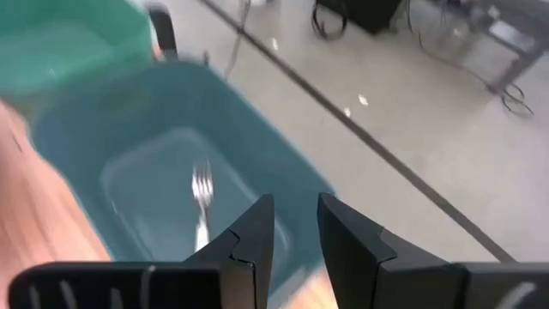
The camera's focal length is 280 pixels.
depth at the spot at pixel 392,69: 2003 millimetres
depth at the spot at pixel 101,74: 301 millimetres
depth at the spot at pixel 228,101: 315 millimetres
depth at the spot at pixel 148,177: 356 millimetres
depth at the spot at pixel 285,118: 1564 millimetres
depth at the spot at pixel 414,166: 1561 millimetres
